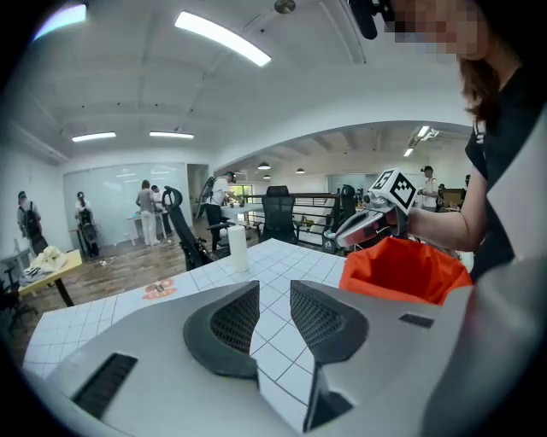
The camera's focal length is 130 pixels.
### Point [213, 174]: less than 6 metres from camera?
yes

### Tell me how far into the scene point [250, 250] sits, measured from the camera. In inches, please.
The camera is 25.9 inches from point [250, 250].

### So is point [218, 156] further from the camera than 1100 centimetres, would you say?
no

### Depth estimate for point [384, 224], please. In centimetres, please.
Its depth is about 20.5 centimetres.

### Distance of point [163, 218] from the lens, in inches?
126.3 inches or so.

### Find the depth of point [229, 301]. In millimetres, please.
It's 71 millimetres away.

